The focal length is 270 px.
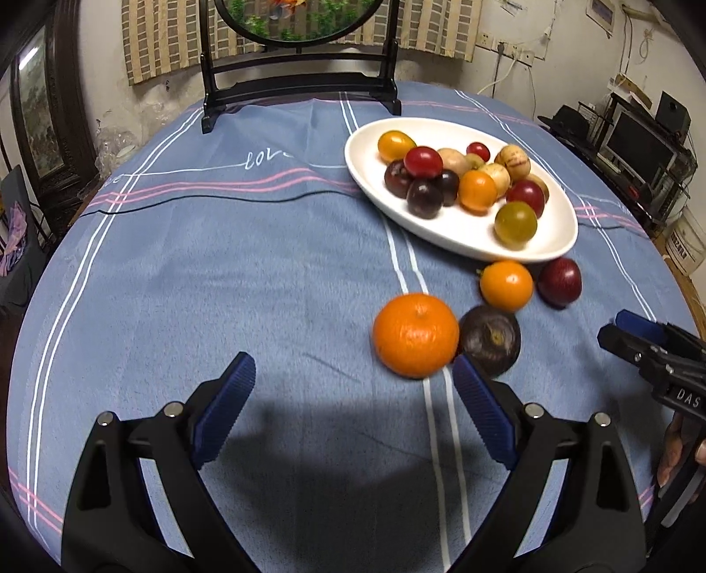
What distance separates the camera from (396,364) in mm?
128

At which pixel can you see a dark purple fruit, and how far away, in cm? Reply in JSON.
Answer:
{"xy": [491, 340], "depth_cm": 13.8}

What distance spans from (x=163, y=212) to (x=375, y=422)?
0.852ft

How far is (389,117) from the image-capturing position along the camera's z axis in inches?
16.25

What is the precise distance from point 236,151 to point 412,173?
228mm

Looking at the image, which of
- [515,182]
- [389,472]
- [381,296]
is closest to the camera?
[389,472]

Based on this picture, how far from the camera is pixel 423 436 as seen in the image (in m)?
0.124

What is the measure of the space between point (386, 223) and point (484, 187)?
9.7 cm

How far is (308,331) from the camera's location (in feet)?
0.520

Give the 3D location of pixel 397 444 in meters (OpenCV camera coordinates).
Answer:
(0.023, 0.086, 0.122)

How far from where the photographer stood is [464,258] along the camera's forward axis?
20.0 centimetres

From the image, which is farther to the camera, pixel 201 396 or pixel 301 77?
pixel 301 77

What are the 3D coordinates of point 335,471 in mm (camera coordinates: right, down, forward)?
(-9, 96, 111)

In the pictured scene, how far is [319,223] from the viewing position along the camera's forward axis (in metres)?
0.216

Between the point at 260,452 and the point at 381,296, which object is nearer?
the point at 260,452

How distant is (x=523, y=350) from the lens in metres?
0.154

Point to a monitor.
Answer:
(636, 141)

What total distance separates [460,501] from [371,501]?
48 millimetres

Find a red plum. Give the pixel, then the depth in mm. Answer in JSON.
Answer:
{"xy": [559, 282], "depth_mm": 163}

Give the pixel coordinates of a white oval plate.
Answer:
[446,229]

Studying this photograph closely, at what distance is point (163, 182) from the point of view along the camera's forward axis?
246 mm
